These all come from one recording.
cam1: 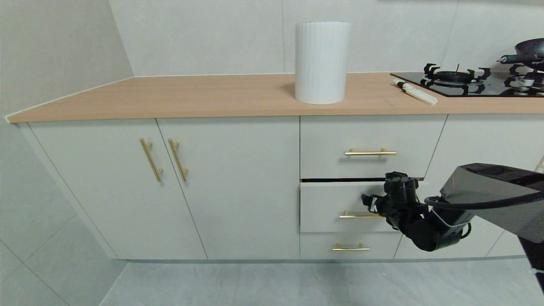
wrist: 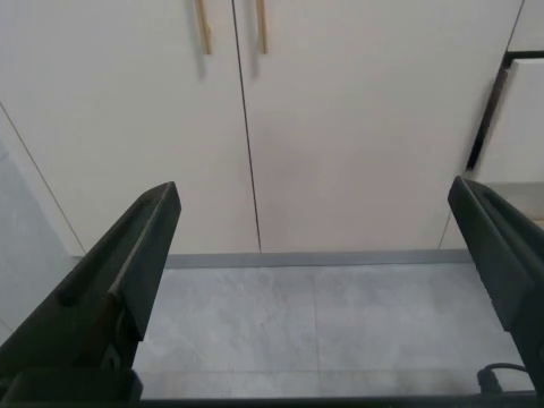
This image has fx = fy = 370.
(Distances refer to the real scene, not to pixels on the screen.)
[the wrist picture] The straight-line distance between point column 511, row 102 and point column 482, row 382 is 53 centimeters.
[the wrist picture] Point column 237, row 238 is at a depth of 84 centimeters.
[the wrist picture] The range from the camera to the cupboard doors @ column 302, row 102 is 62 centimeters.
